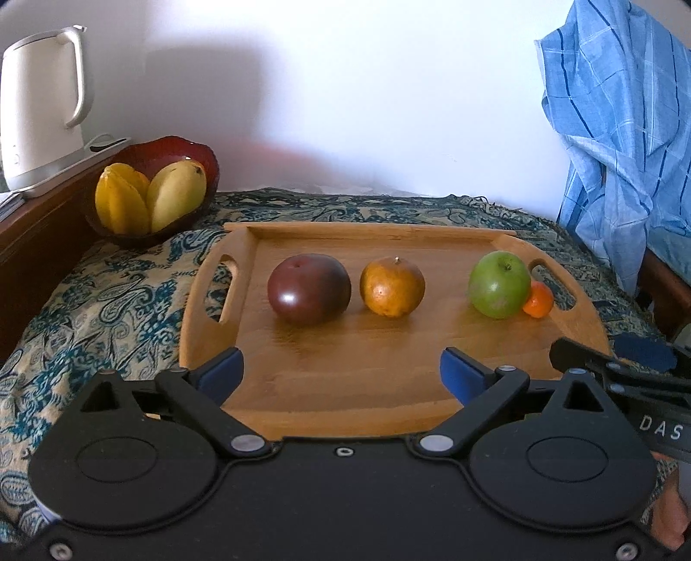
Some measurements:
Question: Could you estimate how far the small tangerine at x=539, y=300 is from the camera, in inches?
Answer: 10.4 in

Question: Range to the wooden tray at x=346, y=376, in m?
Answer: 0.217 m

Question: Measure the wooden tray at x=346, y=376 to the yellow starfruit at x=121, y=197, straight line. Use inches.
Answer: 13.4 in

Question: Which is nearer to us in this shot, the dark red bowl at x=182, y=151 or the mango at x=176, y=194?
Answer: The mango

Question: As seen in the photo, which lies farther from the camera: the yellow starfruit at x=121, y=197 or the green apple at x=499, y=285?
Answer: The yellow starfruit

